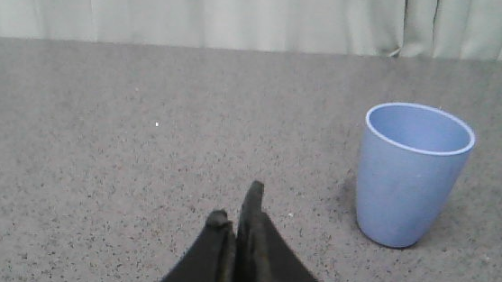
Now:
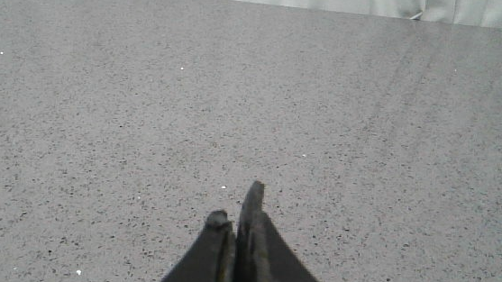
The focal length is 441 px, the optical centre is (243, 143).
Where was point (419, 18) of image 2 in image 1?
[398, 54]
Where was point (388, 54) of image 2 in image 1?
[370, 94]
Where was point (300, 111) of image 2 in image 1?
[284, 162]
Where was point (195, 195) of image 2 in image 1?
hidden
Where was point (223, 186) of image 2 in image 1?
hidden
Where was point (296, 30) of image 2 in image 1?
[274, 74]
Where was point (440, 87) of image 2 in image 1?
hidden
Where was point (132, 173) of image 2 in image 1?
[102, 249]
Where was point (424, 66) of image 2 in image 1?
hidden
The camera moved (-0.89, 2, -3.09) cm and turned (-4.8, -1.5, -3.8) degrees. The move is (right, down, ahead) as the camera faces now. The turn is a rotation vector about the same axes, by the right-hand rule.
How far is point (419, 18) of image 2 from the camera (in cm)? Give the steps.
Same point in image 1: (398, 54)
Lens distortion: small
With the camera's turn undone = (398, 54) rotated by (4.8, 1.5, 3.8) degrees = (421, 25)
Parallax in y = 25 - 18 = 7 px, too small to triangulate
Depth: about 79.7 cm
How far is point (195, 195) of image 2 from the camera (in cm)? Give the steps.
Same point in image 1: hidden, so can't triangulate
Depth: about 37.6 cm
